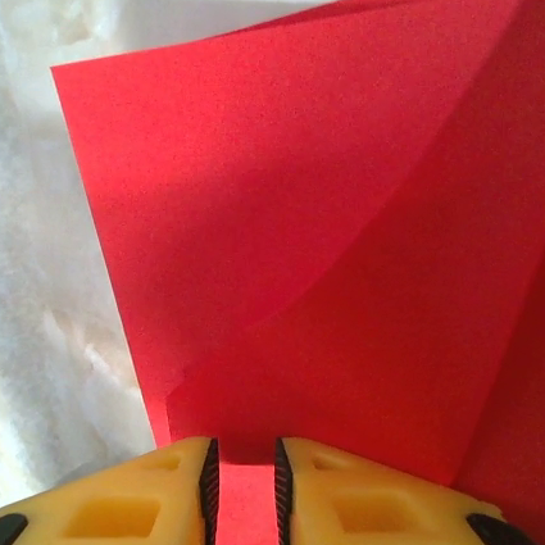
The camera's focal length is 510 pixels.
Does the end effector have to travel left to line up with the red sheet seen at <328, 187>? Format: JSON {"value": false}
